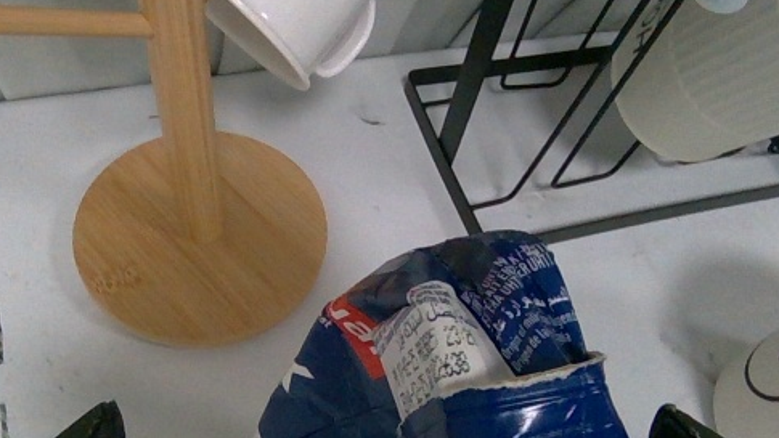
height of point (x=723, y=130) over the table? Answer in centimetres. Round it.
9
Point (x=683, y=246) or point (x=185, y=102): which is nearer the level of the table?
point (x=683, y=246)
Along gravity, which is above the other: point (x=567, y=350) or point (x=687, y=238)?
point (x=567, y=350)
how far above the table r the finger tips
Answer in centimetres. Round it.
19
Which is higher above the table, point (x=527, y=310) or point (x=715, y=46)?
point (x=527, y=310)
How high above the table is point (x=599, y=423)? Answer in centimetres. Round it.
21
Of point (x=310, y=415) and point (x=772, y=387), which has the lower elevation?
point (x=772, y=387)
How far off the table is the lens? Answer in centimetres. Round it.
29
